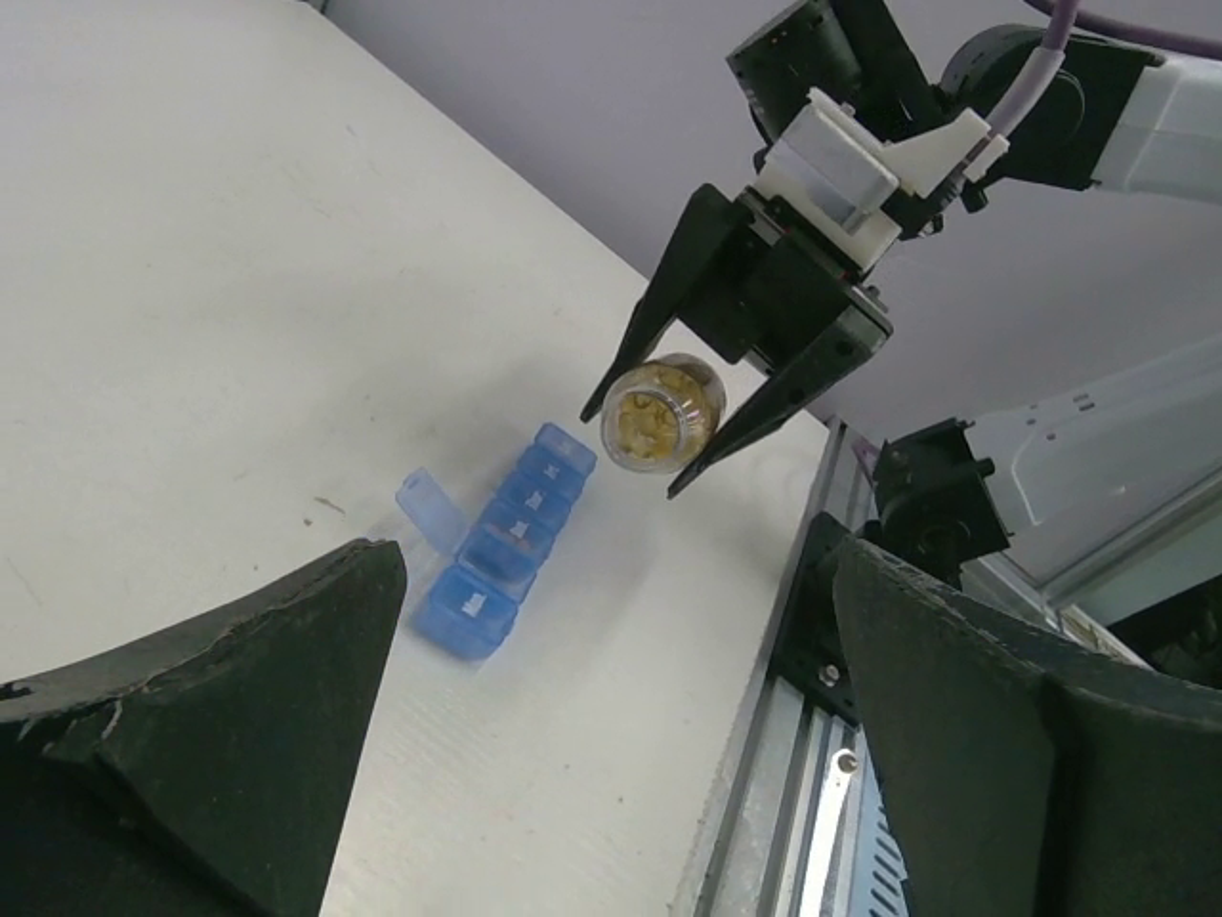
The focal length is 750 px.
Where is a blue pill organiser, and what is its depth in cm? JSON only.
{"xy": [468, 610], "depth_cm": 33.2}
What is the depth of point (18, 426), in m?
0.299
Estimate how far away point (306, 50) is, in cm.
68.8
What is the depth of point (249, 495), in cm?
33.7
